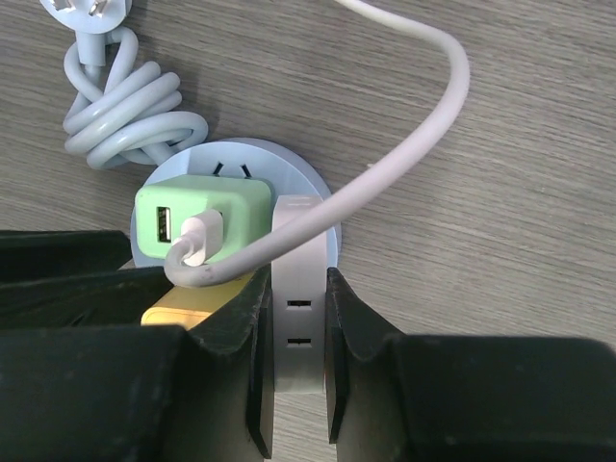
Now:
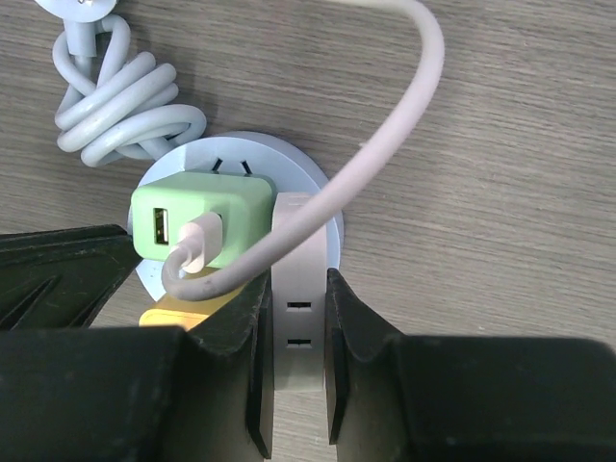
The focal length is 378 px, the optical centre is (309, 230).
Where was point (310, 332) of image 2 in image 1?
moved
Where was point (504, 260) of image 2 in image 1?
[509, 264]
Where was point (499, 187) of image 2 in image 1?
[507, 188]
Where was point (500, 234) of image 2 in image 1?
[505, 237]
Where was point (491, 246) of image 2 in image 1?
[496, 249]
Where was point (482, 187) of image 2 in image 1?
[491, 187]
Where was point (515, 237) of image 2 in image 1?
[521, 241]
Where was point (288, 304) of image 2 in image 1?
moved
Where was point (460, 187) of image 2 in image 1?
[469, 186]
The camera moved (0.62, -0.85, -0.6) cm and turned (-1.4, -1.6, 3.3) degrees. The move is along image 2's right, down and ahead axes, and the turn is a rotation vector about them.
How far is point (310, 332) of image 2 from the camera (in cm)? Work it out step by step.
Same point in image 1: it moved, so can't triangulate
Depth ≈ 11.7 cm
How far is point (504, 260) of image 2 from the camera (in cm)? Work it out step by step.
Same point in image 1: (509, 264)
Lens distortion: small
Corrected for the turn = (509, 264) rotated by (1.4, 1.6, -3.3) degrees = (524, 243)
Parallax in x = 524 − 504 = 20 px
Pixels from centre = 524 − 309 = 215 px
Depth = (focal length × move right − pixels from centre × move ahead) ÷ parallax = (378 × 0.62 − 215 × (-0.6)) ÷ 20 = (234.36 − (-129)) ÷ 20 = 363.36 ÷ 20 = 18.2 cm
